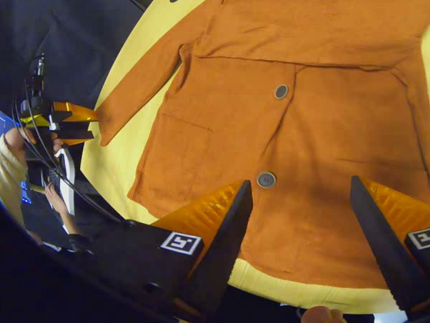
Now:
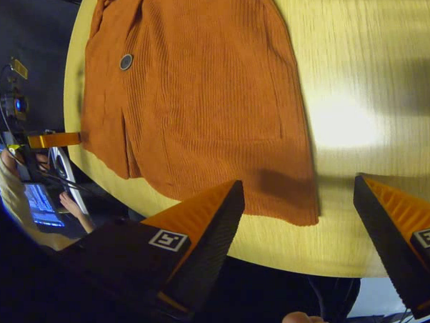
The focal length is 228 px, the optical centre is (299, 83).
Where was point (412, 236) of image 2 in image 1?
on the gripper
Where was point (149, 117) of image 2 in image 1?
[281, 238]
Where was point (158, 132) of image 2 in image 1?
[291, 252]
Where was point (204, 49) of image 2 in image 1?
hidden
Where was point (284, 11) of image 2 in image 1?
out of view
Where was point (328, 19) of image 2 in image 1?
out of view
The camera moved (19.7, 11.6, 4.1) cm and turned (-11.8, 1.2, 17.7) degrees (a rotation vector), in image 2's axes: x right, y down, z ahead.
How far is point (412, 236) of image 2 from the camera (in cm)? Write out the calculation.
Same point in image 1: it moves with the camera, so can't triangulate
Estimated depth ~ 6.5 cm
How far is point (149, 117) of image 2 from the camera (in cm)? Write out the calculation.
Same point in image 1: (281, 238)
Lens distortion: too large to triangulate
Estimated depth ~ 21.1 cm
